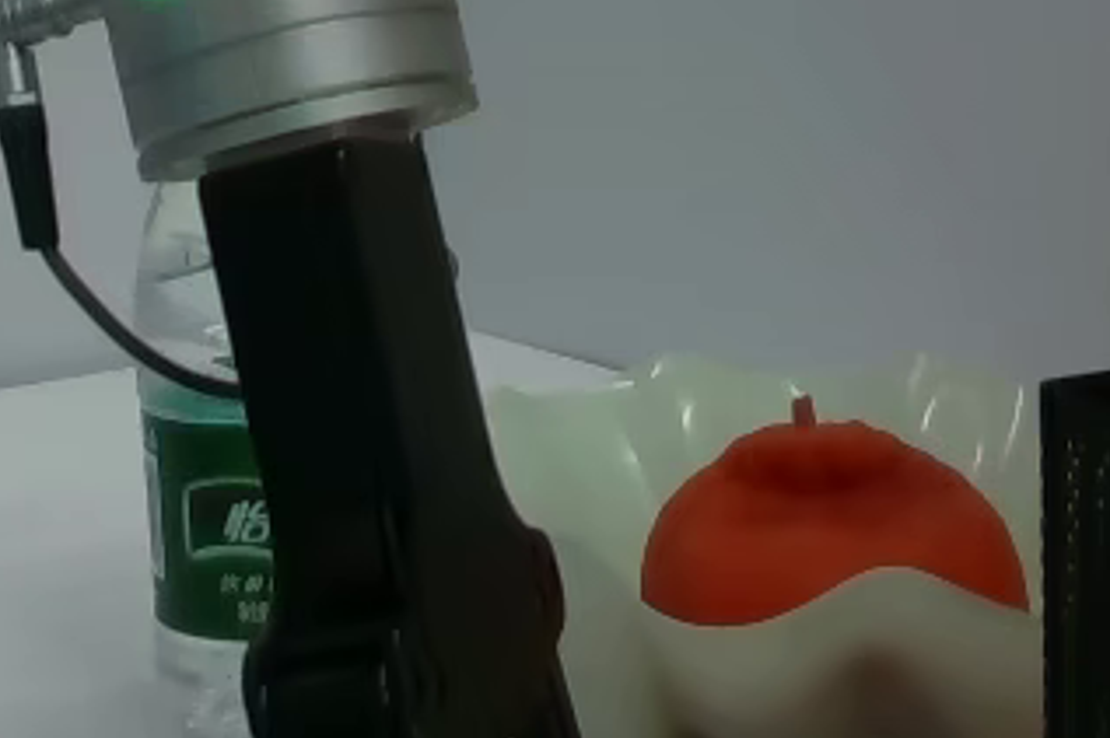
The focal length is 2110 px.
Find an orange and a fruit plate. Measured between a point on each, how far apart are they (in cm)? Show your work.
Orange: pixel (831, 522), depth ≈ 48.7 cm
Fruit plate: pixel (761, 683), depth ≈ 45.2 cm
Difference across the image ≈ 3.7 cm
Depth difference = 48.7 - 45.2 = 3.5 cm
Total distance = √(difference across the image² + depth difference²) = √(3.7² + 3.5²) = 5.1 cm
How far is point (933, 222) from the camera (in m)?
0.735
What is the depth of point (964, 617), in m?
0.434
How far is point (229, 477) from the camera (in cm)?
50.1
